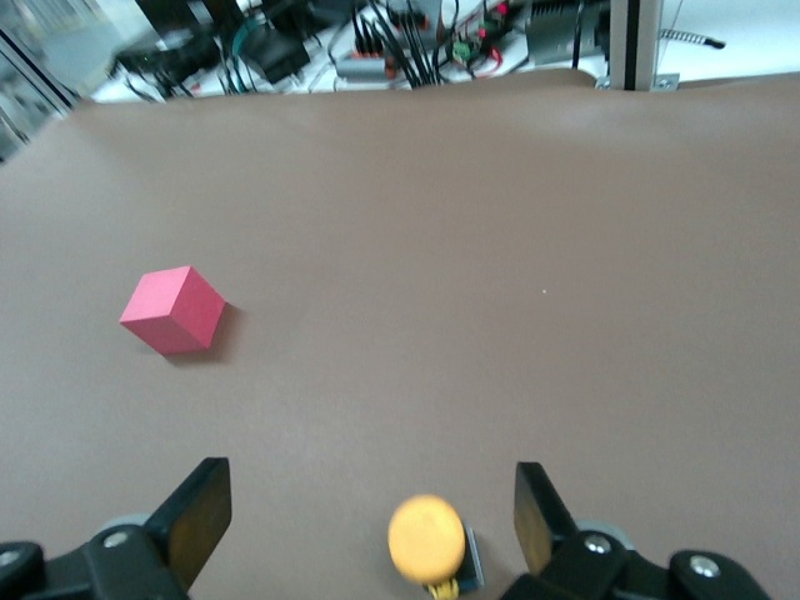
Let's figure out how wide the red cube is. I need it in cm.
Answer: 8.5 cm
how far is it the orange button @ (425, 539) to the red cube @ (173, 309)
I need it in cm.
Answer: 31.5 cm
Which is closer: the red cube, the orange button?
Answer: The orange button
